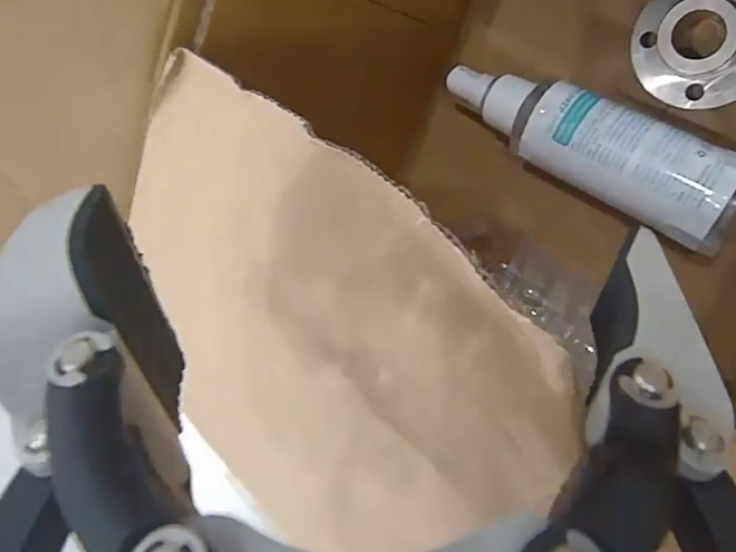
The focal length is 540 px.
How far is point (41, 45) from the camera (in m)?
0.172
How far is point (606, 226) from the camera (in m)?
0.245
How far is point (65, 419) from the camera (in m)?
0.072
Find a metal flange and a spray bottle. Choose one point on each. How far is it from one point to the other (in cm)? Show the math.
Metal flange: at (706, 38), depth ≈ 20.4 cm
Spray bottle: at (616, 154), depth ≈ 20.8 cm
Gap across the image ≈ 5.7 cm
Depth gap = 20.8 − 20.4 = 0.4 cm
Distance = √(gap across the image² + depth gap²) = √(5.7² + 0.4²) = 5.7 cm
